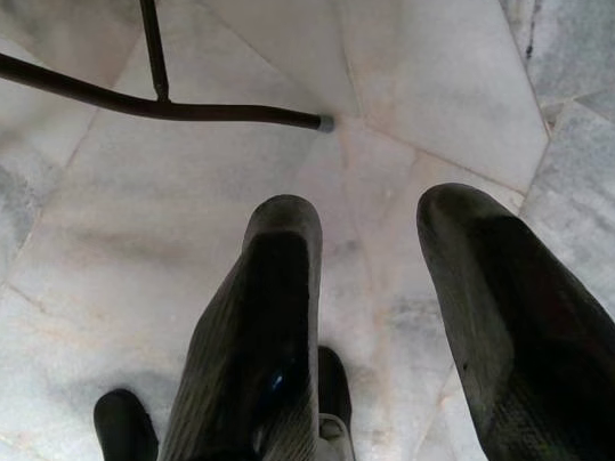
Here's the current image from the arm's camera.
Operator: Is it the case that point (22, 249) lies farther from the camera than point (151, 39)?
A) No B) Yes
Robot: B
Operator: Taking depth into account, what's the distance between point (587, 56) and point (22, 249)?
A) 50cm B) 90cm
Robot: B
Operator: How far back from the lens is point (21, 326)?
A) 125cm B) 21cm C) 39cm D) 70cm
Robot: D
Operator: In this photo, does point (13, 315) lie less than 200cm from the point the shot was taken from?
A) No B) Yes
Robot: B
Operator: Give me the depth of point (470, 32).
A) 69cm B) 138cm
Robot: A
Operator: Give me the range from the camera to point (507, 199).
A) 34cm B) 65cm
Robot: B
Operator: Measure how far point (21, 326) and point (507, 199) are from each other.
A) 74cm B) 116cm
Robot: A
